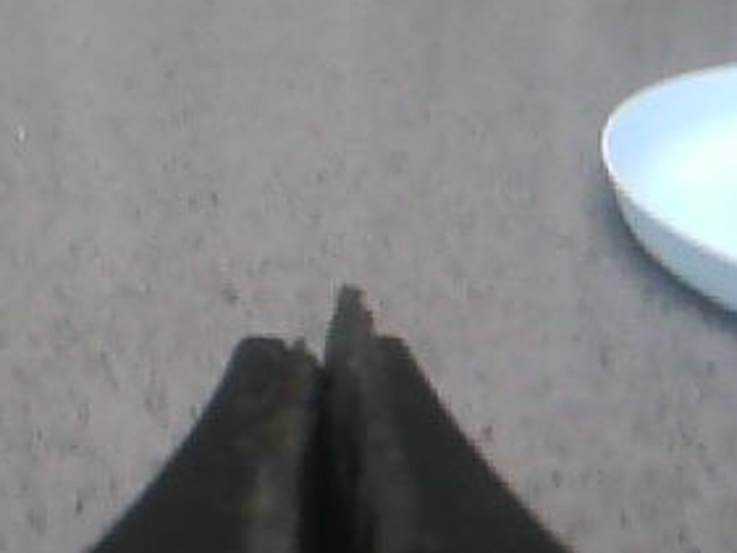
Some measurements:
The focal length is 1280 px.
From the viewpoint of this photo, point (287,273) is 35.1 centimetres away.
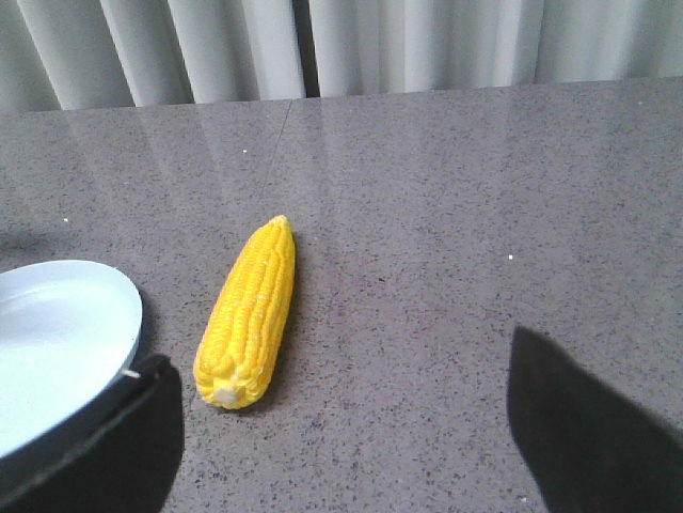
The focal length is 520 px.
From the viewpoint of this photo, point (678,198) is 46.6 centimetres away.
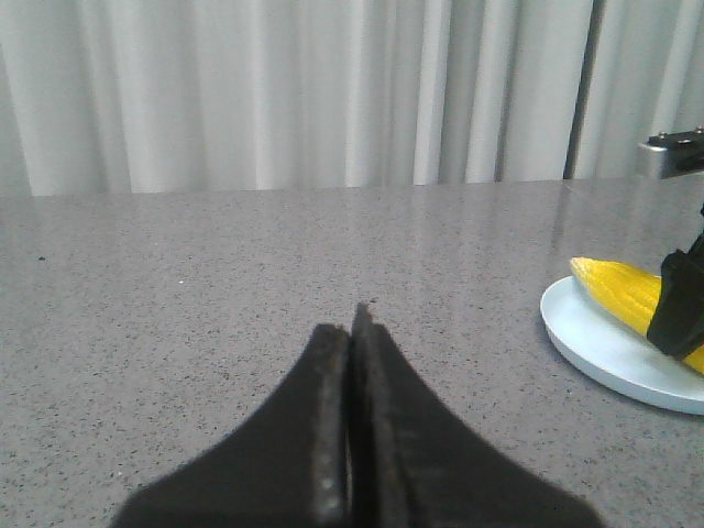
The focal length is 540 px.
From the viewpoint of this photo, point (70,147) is 74.7 centimetres away.
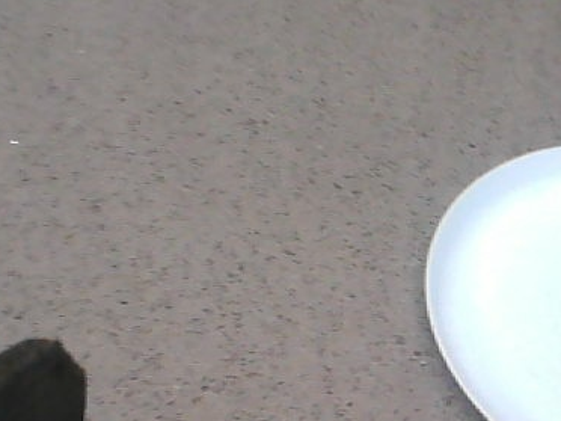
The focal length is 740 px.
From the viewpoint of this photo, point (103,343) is 33.5 centimetres away.
